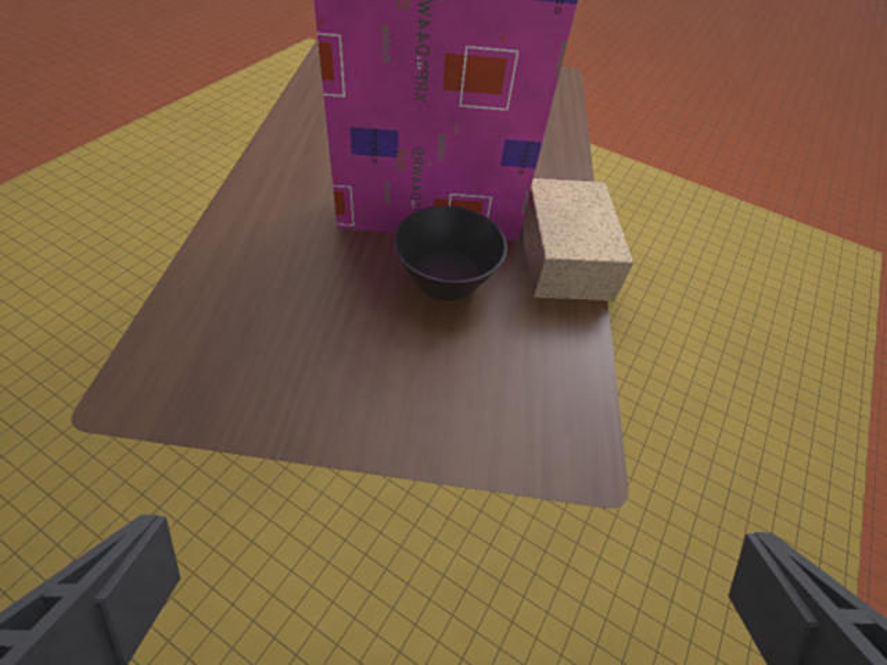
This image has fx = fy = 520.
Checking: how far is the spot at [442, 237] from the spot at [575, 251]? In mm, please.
Approximately 106 mm.
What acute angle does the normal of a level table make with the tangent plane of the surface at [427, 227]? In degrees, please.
Approximately 25 degrees.
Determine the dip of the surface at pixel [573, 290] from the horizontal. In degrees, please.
Approximately 90 degrees.
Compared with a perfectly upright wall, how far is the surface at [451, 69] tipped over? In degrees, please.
Approximately 0 degrees.
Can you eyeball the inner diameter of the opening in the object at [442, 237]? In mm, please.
Approximately 80 mm.
